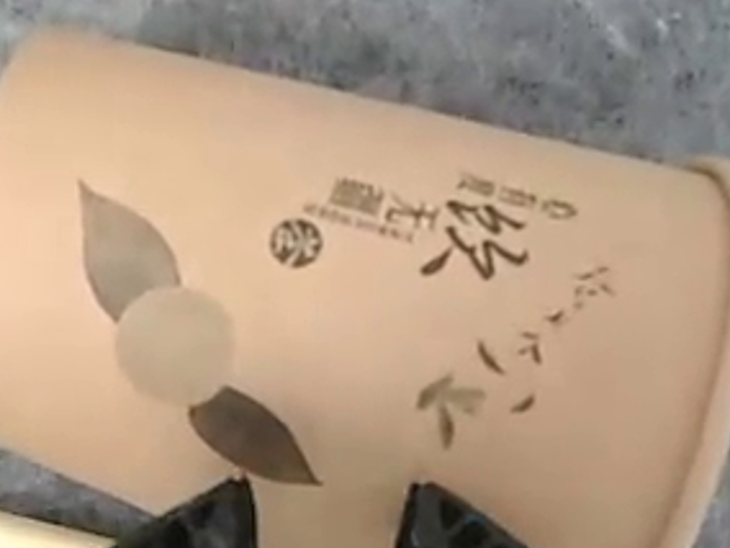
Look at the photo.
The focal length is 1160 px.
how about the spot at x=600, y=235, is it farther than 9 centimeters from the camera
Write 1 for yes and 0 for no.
1
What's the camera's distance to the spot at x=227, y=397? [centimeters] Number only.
14.0
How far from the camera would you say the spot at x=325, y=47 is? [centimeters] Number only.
18.5
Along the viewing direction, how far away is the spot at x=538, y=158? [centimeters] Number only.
14.6
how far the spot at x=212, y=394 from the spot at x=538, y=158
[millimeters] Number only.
50
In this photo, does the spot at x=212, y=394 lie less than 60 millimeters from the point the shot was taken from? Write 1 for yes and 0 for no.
0
